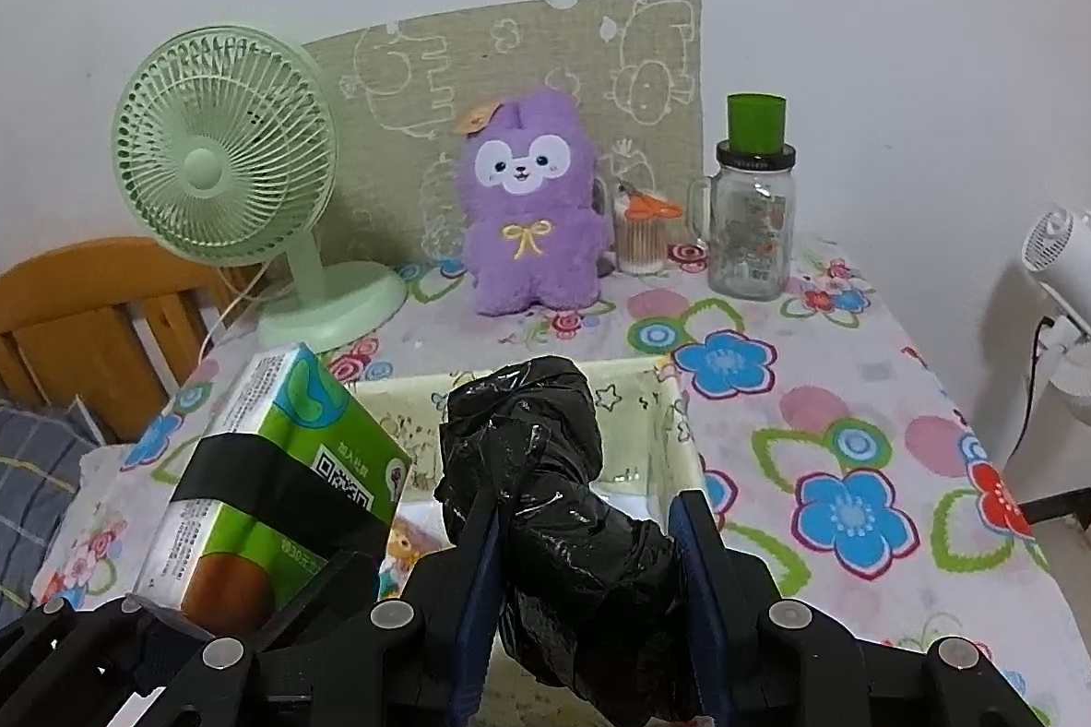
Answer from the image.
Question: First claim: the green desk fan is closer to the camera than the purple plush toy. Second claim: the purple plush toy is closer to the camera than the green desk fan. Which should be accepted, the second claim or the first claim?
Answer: the first claim

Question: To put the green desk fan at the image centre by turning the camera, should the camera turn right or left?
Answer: left

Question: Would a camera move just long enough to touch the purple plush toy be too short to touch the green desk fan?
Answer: no

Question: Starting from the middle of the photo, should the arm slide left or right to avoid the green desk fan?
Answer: right

